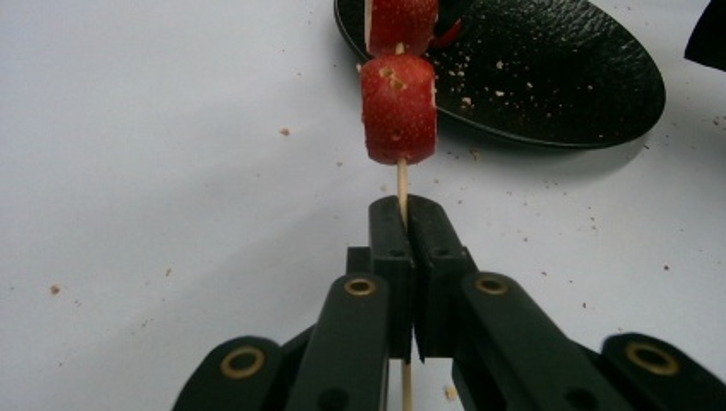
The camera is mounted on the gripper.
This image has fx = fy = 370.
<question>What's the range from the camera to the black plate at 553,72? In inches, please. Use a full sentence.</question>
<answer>The range from the camera to the black plate at 553,72 is 9.3 in.</answer>
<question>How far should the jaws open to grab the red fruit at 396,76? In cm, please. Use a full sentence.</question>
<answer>For the red fruit at 396,76, the width is 1.8 cm.</answer>
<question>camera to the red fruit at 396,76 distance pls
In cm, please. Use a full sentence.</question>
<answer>The red fruit at 396,76 is at a depth of 9.0 cm.</answer>
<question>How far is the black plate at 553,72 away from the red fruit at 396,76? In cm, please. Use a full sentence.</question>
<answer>The straight-line distance between the black plate at 553,72 and the red fruit at 396,76 is 19.3 cm.</answer>
